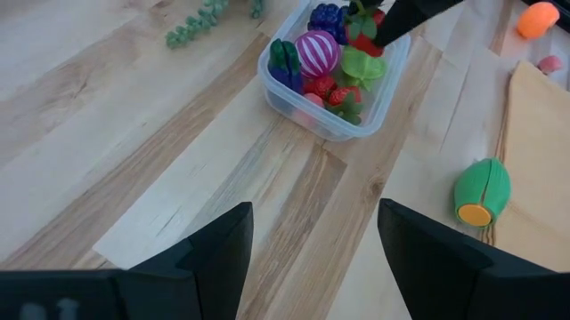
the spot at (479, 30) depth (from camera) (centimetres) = 47.3
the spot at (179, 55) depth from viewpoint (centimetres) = 28.8
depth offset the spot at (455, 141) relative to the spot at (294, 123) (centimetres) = 5.5
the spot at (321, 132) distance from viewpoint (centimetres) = 28.2
